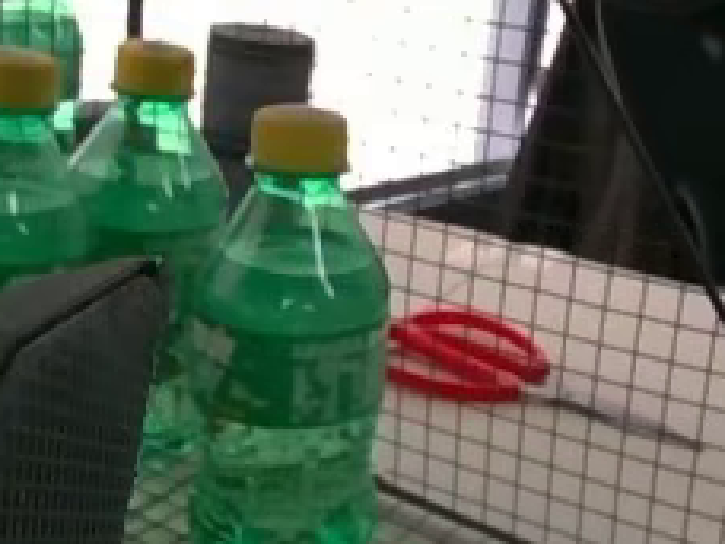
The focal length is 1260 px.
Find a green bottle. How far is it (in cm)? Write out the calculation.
Location: (287, 338)
Endpoints: (190, 354), (384, 365)
Apparent size = √((384 - 190)² + (365 - 354)²) = 194 px
Physical size ≈ 5.9 cm
Depth = focal length · physical size / apparent size = 1260 · 5.9 / 194 = 38.3 cm
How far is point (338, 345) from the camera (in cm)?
37.5
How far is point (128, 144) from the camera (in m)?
0.43
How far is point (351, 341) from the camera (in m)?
0.38
